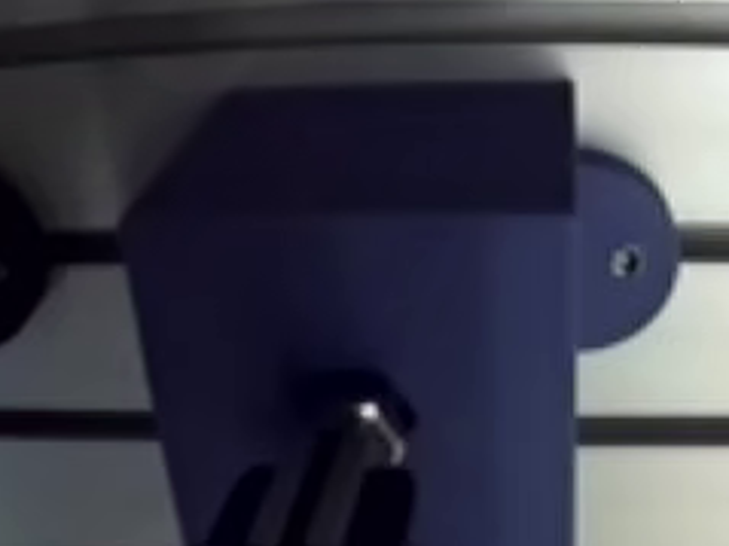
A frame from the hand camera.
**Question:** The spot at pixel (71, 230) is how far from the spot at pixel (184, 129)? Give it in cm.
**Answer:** Around 4.3 cm.

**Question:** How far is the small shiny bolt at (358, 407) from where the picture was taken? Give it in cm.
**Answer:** Its depth is about 19.1 cm.

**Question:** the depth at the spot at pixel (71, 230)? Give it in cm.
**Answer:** About 27.8 cm from the camera.

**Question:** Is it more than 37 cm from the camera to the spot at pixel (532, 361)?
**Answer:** no

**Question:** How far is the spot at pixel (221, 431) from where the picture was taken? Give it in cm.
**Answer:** I'd estimate 20.5 cm.

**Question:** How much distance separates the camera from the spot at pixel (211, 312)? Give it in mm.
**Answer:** About 195 mm from the camera.

